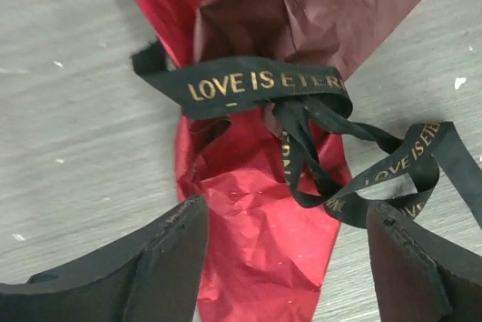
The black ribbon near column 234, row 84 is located 3in from the end effector's fingertips.
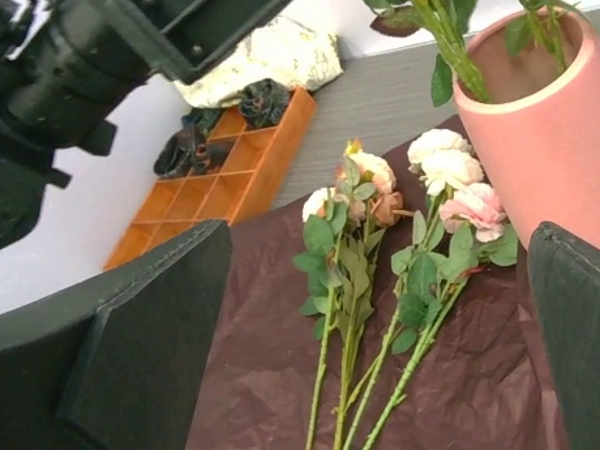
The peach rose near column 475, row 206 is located 17in from the end effector's fingertips.
